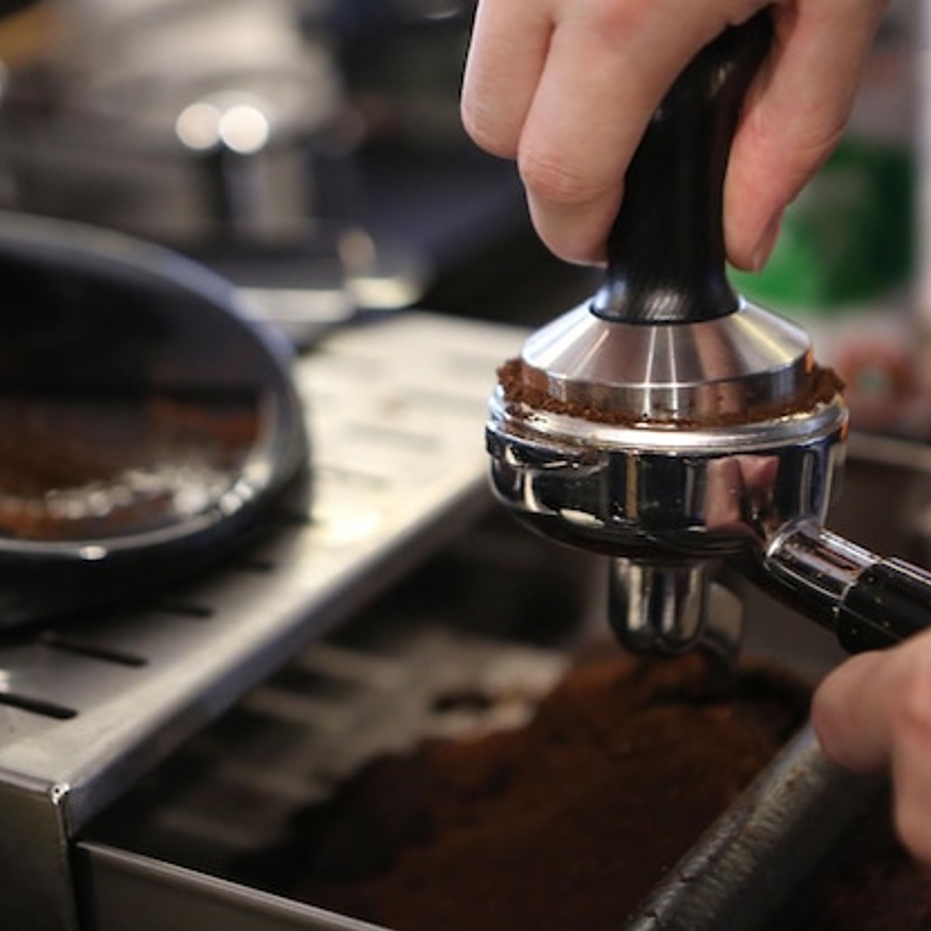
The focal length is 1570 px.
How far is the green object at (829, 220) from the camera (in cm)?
74.2
